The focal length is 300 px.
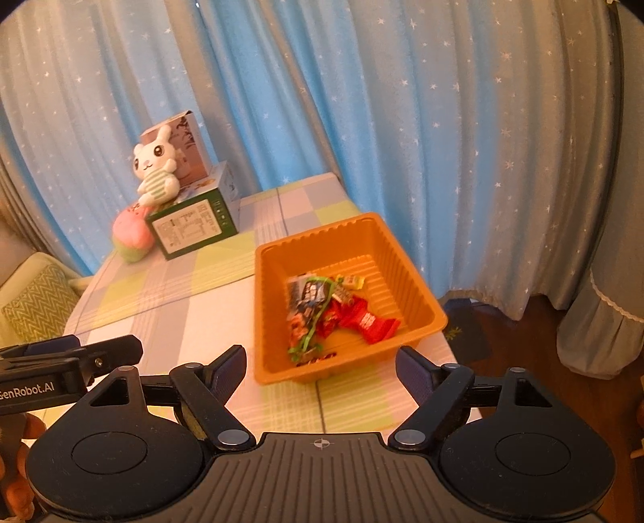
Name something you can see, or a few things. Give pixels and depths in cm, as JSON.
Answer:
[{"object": "orange tray", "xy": [411, 274], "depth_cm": 36.3}]

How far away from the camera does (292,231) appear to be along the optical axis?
0.633 meters

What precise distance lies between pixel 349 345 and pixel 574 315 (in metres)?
1.098

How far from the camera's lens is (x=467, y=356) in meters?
1.110

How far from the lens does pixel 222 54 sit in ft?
2.105

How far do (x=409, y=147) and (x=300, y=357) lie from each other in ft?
2.306

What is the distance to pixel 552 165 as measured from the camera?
67.5 cm

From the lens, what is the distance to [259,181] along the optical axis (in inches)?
35.87

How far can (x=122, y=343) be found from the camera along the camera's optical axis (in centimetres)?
15.1

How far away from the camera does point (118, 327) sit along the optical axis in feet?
1.739

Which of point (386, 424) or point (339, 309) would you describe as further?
point (339, 309)

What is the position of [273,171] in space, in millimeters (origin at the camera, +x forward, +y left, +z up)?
(943, 158, 350)

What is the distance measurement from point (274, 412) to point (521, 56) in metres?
1.043

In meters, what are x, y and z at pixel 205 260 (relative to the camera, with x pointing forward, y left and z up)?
(0.635, 0.256, 0.039)

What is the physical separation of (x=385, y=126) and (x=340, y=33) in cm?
30.9

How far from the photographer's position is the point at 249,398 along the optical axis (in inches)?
14.07

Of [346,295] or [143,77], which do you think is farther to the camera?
[143,77]

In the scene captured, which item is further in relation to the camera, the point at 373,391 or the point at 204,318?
the point at 204,318
